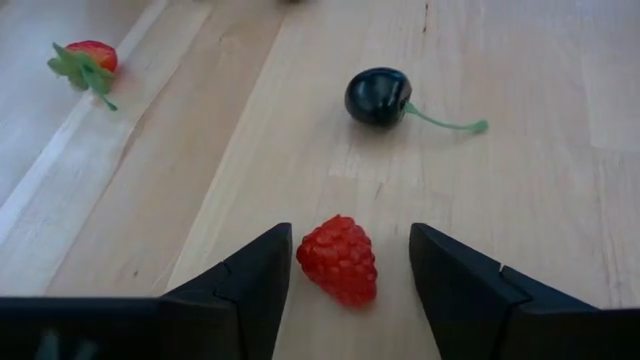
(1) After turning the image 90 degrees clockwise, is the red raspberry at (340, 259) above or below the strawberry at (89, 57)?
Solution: below
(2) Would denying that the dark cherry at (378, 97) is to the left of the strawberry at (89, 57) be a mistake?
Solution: no
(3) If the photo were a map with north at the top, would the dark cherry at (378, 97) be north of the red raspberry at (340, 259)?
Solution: yes
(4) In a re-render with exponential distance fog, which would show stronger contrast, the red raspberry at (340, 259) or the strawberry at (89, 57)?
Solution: the red raspberry
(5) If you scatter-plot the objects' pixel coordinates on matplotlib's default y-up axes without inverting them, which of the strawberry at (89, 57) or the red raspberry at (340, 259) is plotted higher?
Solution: the red raspberry
